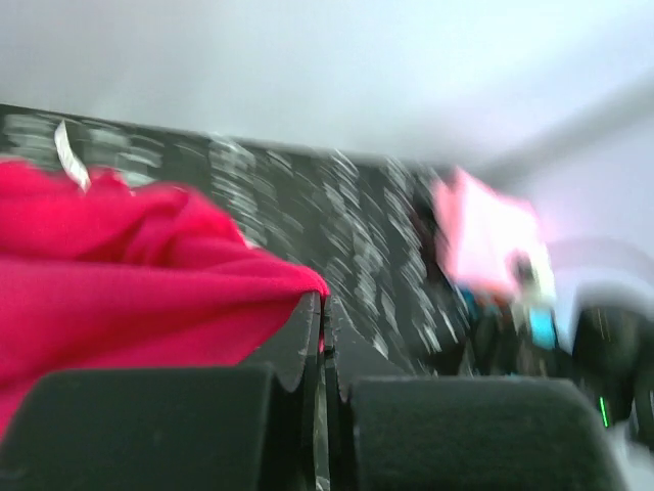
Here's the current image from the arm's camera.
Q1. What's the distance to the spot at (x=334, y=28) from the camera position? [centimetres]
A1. 44.5

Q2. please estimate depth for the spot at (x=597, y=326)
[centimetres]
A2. 34.8

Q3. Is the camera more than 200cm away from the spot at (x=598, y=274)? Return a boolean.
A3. False

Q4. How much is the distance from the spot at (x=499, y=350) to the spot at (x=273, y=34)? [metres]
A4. 0.416

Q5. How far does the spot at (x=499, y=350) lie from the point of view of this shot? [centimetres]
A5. 41.1

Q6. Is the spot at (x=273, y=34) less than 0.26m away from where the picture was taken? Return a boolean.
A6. False

